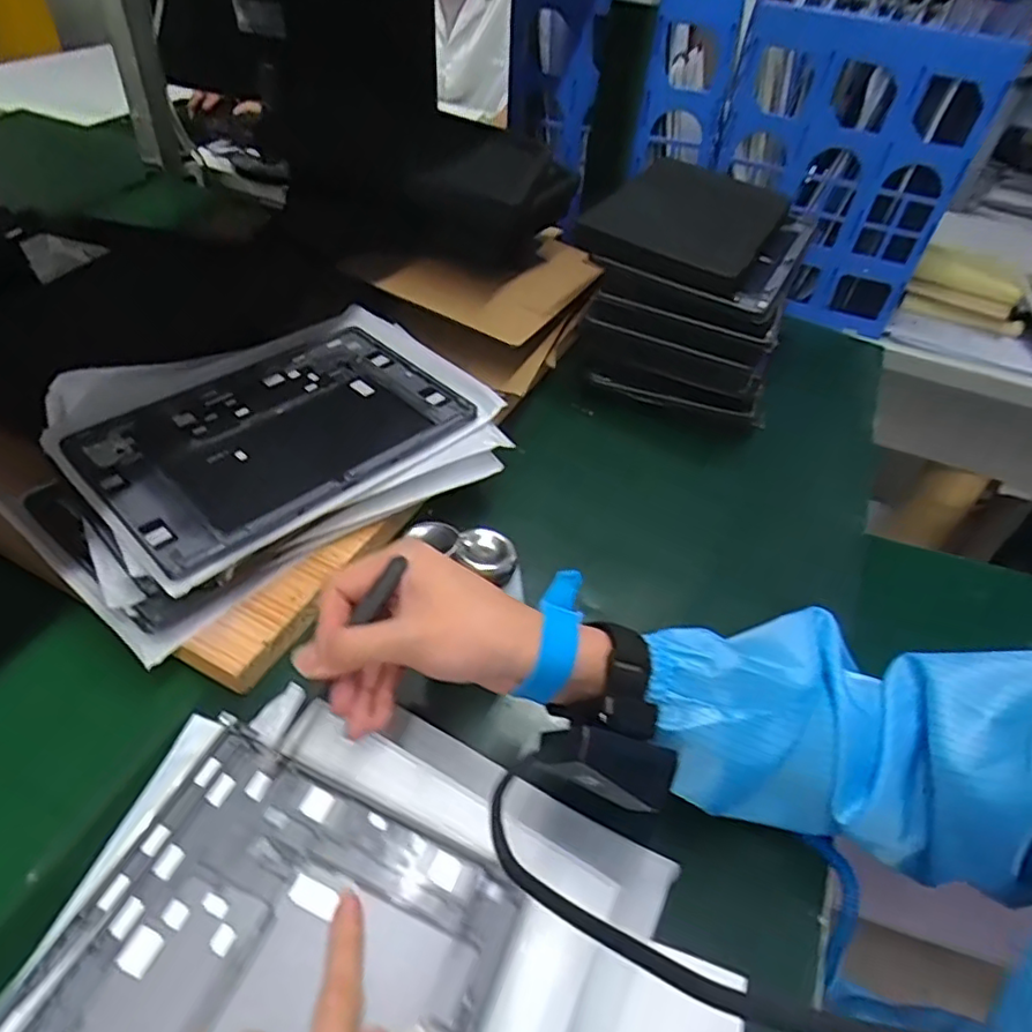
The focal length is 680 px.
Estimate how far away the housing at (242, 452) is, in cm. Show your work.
Endpoints: (106, 511), (428, 370)
Physical span ≈ 26.8 cm
Apparent span = sqrt((428 - 106)^2 + (511 - 370)^2) = 352 px
Depth = focal length * physical span / apparent span = 680 * 26.8 / 352 = 51.8 cm
